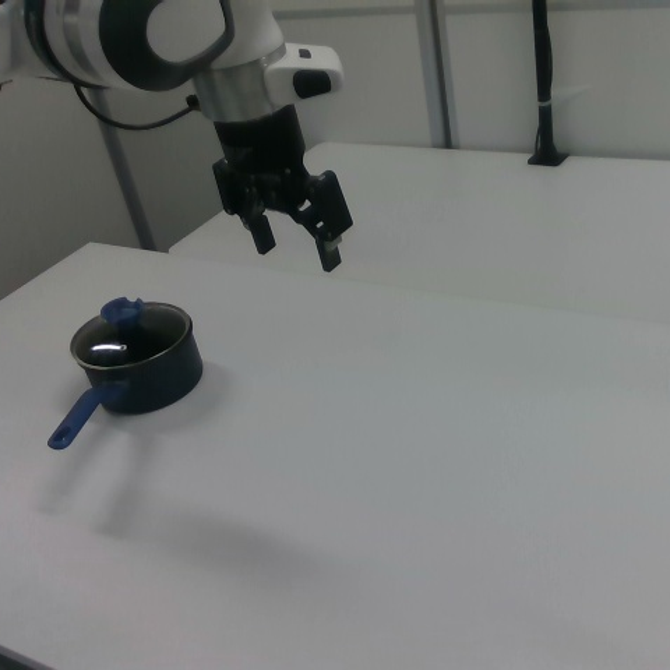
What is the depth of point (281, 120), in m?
0.76
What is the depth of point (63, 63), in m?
0.66
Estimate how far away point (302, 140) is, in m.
0.79
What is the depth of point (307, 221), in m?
0.81
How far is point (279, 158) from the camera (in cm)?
77.0
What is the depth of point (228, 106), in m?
0.73
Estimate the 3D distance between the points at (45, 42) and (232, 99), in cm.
14.8
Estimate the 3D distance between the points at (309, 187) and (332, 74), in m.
0.10
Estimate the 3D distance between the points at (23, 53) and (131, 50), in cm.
11.8
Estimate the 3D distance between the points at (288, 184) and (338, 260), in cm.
9.0
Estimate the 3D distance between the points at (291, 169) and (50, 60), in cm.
21.5
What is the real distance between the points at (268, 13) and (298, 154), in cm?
12.5
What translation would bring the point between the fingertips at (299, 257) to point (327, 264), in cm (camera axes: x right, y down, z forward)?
3.3, 1.0, -3.8
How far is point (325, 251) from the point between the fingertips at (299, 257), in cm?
5.5
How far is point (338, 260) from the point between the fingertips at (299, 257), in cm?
5.7
